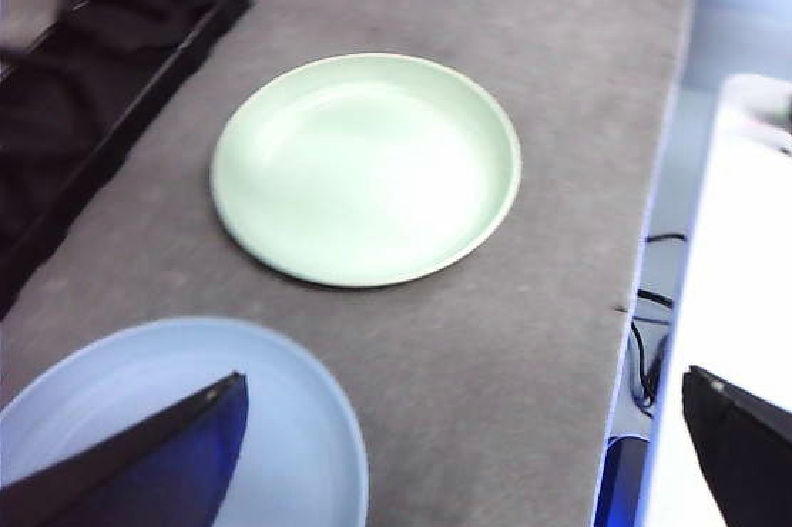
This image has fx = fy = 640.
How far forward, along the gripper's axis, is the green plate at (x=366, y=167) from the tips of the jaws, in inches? 13.2 in
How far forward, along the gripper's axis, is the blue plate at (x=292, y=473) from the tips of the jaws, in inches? 6.4 in
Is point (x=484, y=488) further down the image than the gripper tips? yep
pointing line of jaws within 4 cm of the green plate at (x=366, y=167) nope
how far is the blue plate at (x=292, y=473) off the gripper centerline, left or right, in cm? left: 9.1 cm
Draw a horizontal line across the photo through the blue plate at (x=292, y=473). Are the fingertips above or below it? above
